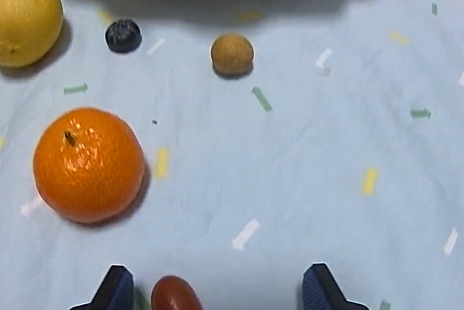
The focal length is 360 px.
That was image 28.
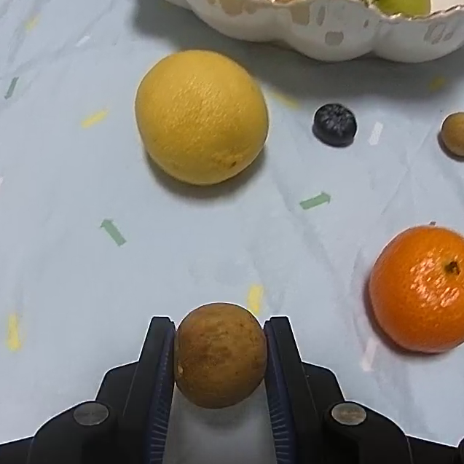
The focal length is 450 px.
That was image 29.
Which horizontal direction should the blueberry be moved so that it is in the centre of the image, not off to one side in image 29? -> Left.
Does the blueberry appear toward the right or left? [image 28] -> Left.
